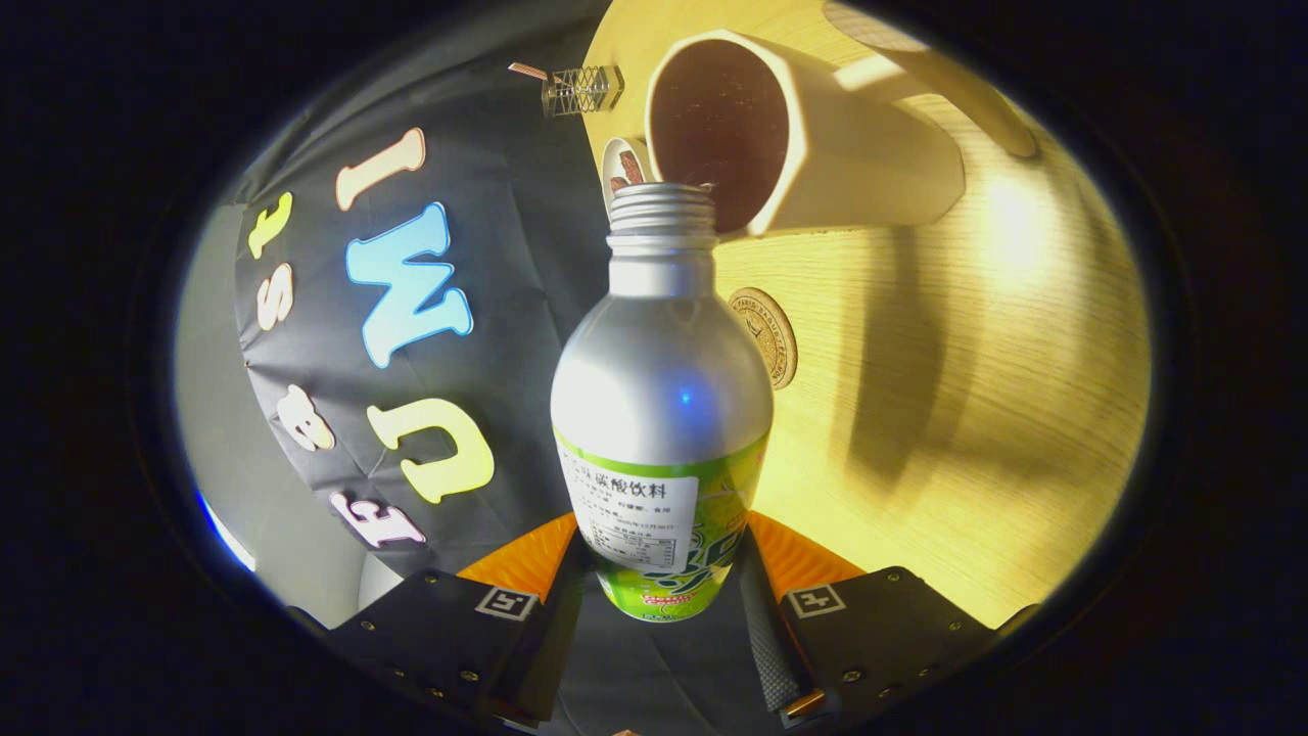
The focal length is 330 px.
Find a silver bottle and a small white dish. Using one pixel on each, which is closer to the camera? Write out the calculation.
Silver bottle: at (663, 388), depth ≈ 7.3 cm
Small white dish: at (622, 164), depth ≈ 36.1 cm
Comparison: 7.3 < 36.1
Answer: silver bottle
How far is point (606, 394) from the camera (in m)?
0.075
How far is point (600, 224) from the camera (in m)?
0.624
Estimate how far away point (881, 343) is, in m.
0.175
